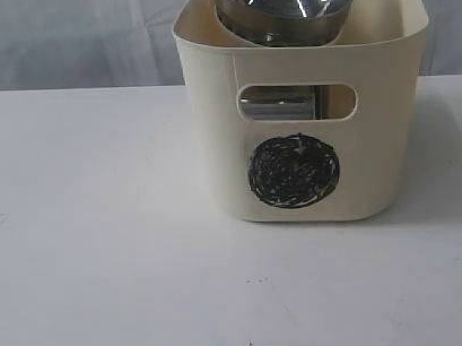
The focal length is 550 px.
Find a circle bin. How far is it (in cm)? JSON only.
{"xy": [330, 167], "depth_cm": 40.5}
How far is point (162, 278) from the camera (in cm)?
39.3
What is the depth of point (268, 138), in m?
0.390
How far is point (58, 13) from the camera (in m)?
0.712
